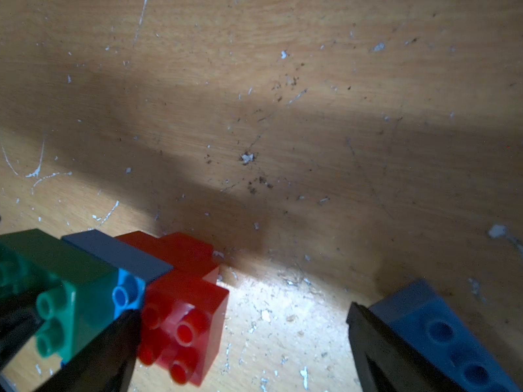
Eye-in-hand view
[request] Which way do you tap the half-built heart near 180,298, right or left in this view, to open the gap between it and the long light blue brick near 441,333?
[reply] Left
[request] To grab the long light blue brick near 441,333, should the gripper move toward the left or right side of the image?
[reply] Right
